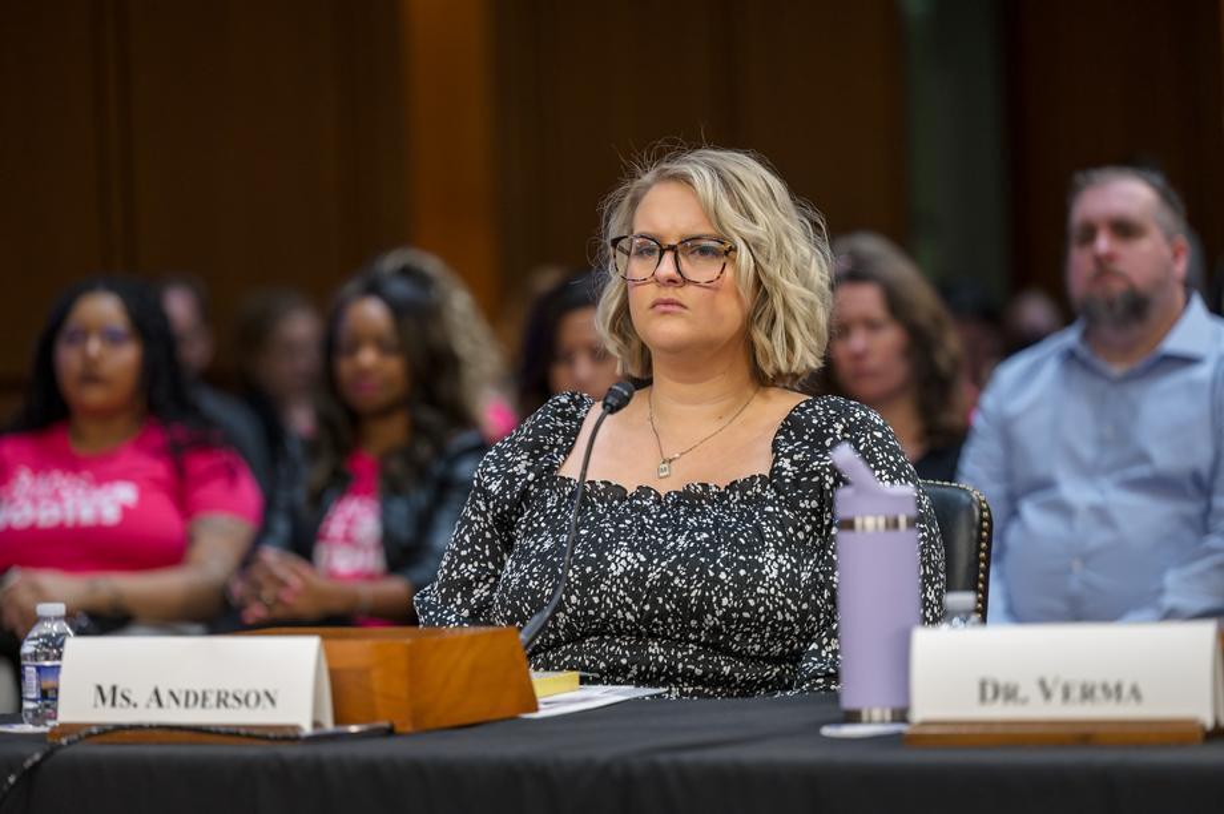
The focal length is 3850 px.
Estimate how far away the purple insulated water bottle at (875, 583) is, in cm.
342.8
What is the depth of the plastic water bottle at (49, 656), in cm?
443.4
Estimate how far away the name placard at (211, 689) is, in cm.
353.5
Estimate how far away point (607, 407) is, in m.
4.75
